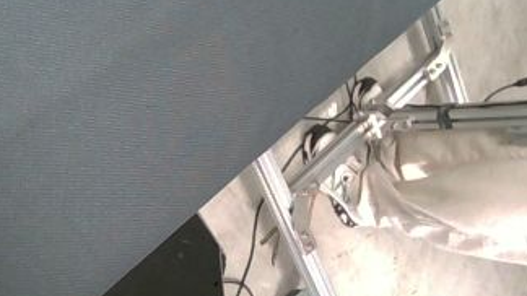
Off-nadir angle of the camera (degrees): 42
